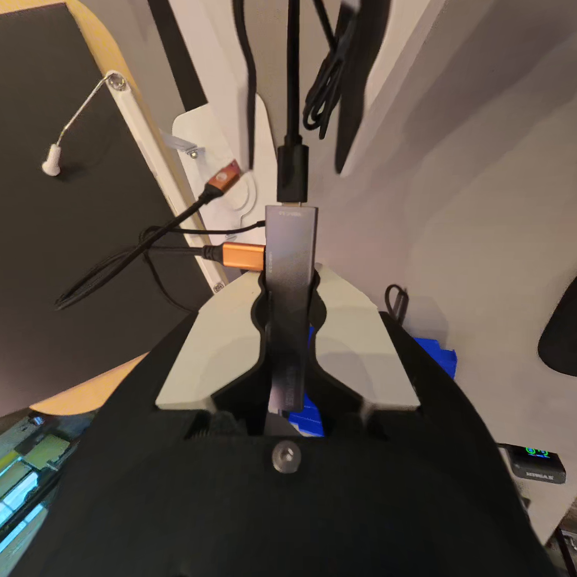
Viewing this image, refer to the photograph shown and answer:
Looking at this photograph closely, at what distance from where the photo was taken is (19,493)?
3.82 metres

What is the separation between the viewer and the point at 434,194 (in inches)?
11.92

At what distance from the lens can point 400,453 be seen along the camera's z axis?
0.05m

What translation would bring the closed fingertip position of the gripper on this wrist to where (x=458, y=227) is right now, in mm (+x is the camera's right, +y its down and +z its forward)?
(218, -67, 169)

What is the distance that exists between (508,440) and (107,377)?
66.4 cm

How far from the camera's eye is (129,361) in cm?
27.0

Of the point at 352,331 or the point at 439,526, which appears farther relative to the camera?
the point at 352,331

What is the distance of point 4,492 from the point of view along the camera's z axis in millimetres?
3785

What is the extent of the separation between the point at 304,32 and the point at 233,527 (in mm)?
399

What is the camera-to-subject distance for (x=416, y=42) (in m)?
0.06

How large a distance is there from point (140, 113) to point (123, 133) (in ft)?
0.09

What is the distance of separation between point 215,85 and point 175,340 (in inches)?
2.94

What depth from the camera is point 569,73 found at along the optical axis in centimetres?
22.0

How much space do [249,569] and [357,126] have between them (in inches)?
3.91

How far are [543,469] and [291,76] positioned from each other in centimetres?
73.5

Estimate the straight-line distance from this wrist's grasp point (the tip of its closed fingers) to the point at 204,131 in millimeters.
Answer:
337

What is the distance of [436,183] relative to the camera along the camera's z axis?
297 mm

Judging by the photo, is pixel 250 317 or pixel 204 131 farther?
pixel 204 131

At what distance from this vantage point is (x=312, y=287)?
109 millimetres

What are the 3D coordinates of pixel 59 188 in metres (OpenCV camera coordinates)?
(-0.198, -0.086, 0.209)

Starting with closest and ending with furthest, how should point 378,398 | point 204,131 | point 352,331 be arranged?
1. point 378,398
2. point 352,331
3. point 204,131

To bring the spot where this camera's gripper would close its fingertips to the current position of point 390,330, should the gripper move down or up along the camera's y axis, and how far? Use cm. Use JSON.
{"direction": "down", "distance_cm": 2.5}

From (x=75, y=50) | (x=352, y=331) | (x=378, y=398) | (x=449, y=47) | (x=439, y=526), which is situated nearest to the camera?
(x=439, y=526)

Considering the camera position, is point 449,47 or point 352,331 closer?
point 352,331

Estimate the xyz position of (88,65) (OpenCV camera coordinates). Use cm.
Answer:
(-16.1, -17.9, 19.4)

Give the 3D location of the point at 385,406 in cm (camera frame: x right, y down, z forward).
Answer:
(2.5, 3.0, 6.2)

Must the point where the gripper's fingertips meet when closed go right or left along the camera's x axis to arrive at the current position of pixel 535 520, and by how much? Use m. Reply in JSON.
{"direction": "right", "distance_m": 0.633}
